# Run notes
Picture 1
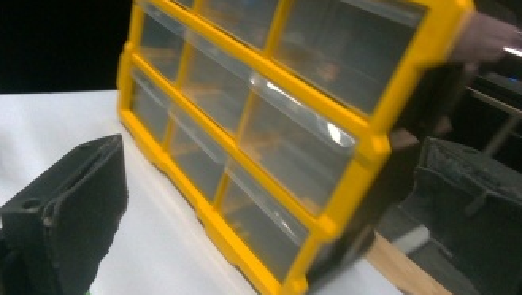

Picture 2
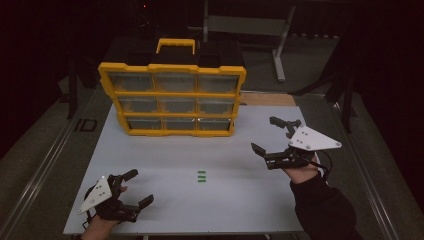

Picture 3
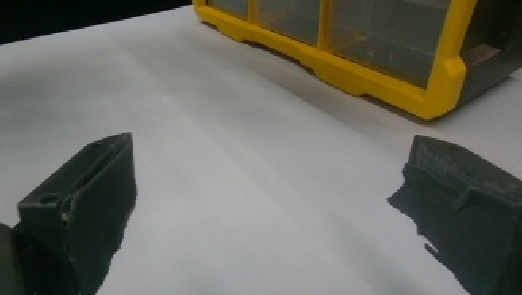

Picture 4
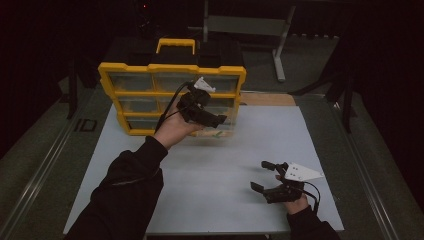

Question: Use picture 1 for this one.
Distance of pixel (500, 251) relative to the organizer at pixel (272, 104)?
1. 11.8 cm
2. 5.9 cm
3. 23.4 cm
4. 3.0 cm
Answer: 3. 23.4 cm

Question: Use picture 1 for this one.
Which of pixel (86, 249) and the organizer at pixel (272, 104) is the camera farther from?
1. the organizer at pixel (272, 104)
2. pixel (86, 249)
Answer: 1. the organizer at pixel (272, 104)

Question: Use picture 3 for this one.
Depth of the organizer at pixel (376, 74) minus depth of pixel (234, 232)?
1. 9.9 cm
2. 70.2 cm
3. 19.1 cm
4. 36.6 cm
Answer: 1. 9.9 cm

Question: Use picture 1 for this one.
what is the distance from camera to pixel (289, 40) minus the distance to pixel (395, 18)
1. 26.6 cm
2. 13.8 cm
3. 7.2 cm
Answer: 3. 7.2 cm

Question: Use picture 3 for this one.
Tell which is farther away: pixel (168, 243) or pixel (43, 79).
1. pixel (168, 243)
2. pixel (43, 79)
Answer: 2. pixel (43, 79)

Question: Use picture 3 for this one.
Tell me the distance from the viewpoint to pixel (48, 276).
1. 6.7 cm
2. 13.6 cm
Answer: 1. 6.7 cm

